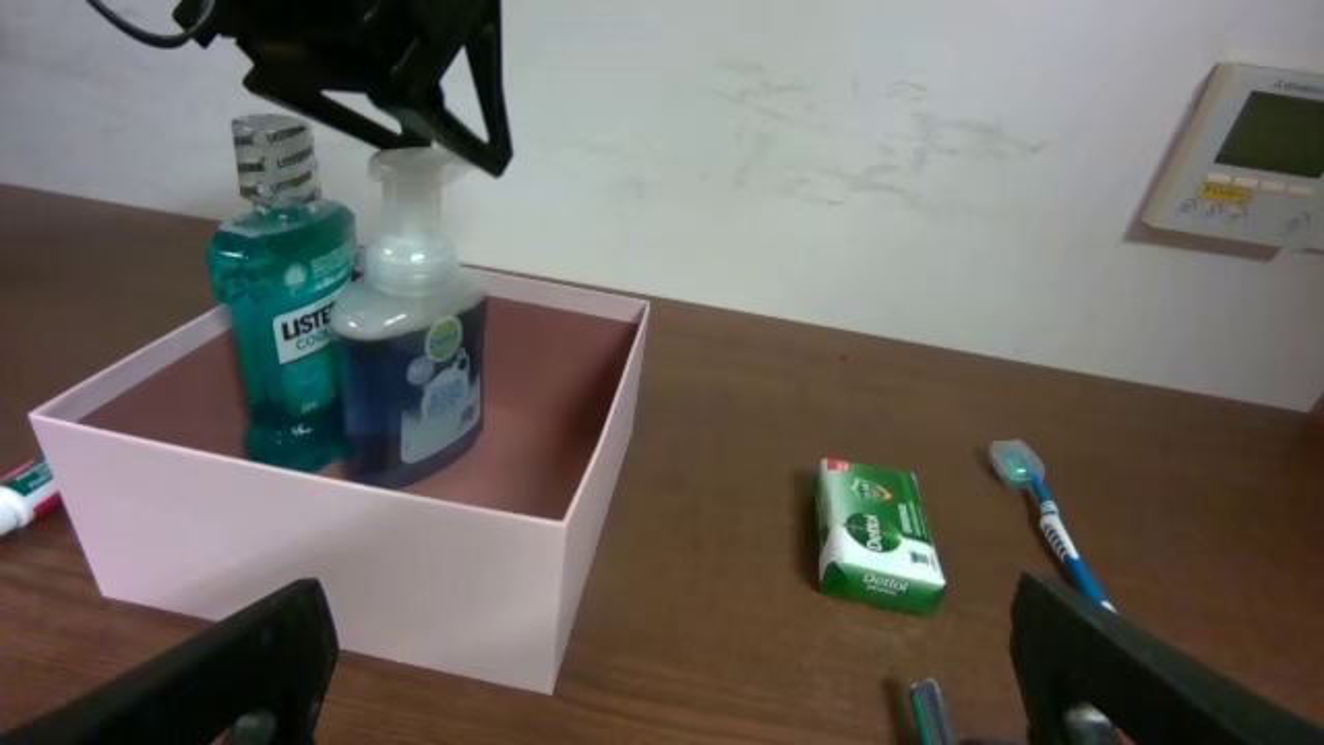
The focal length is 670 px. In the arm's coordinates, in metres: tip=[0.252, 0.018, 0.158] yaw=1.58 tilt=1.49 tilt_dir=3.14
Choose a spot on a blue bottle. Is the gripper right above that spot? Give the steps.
Blue bottle: pixel (416, 352)
Where the gripper would land: below the picture
Error right in the picture: about -0.105 m
Error up in the picture: about 0.219 m
Picture right, in the arm's axes = (cos(yaw), sin(yaw)) = (cos(1.58), sin(1.58)) = (-0.009, 1.000)
Picture up, in the arm's axes = (-sin(yaw), cos(yaw)) = (-1.000, -0.009)
Move = error right * picture right + error up * picture up = -0.105 * (-0.009, 1.000) + 0.219 * (-1.000, -0.009) = (-0.218, -0.107) m
Target = tip + move = (0.252, 0.018) + (-0.218, -0.107) = (0.034, -0.089) m
Length of the move = sqrt((-0.218)^2 + (-0.107)^2) = 0.243 m
Lined up (within 0.02 m)? 0.243 >= 0.02, so no
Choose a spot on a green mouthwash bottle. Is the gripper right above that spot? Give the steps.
Green mouthwash bottle: pixel (280, 311)
Where the gripper would land: below the picture
Error right in the picture: about -0.160 m
Error up in the picture: about 0.204 m
Picture right, in the arm's axes = (cos(yaw), sin(yaw)) = (cos(1.58), sin(1.58)) = (-0.009, 1.000)
Picture up, in the arm's axes = (-sin(yaw), cos(yaw)) = (-1.000, -0.009)
Move = error right * picture right + error up * picture up = -0.160 * (-0.009, 1.000) + 0.204 * (-1.000, -0.009) = (-0.203, -0.162) m
Target = tip + move = (0.252, 0.018) + (-0.203, -0.162) = (0.049, -0.144) m
Length of the move = sqrt((-0.203)^2 + (-0.162)^2) = 0.260 m
Lined up (within 0.02 m)? 0.260 >= 0.02, so no
